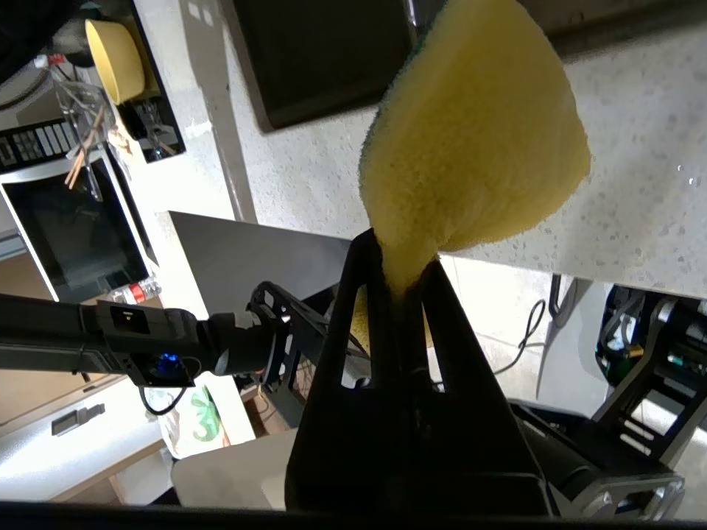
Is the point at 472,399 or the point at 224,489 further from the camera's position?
the point at 224,489

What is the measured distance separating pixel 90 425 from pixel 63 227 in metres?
2.169

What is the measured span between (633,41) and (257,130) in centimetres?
36.5

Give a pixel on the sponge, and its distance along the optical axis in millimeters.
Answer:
[471,132], 102 millimeters

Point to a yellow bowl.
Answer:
[115,59]

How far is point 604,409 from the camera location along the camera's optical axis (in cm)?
79.0

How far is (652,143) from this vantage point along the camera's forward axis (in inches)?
7.12

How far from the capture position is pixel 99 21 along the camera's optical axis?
2.238 feet

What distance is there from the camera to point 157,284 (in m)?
1.453

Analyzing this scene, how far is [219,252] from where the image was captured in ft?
4.093

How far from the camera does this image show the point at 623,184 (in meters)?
0.195

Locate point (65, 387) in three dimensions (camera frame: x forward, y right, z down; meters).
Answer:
(2.892, -1.794, 0.763)

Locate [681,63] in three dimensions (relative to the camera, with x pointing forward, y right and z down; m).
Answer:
(0.163, 0.113, -0.069)

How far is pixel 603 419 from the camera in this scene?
777 mm

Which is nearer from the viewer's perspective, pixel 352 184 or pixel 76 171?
pixel 352 184

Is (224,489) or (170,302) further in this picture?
(170,302)

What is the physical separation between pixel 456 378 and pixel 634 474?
0.595 m

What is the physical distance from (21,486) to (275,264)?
7.624 feet

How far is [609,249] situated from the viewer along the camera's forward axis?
212 mm
